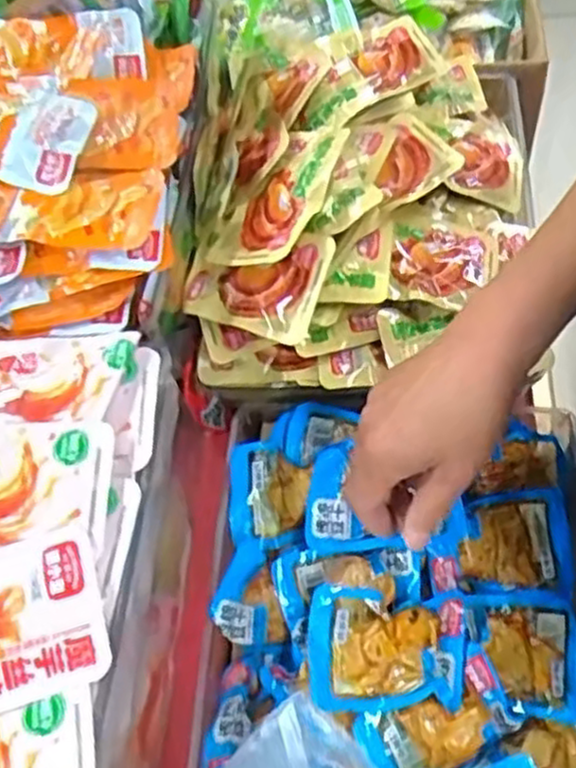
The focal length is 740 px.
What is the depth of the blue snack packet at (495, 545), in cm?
49.1
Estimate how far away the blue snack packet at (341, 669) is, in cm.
44.0
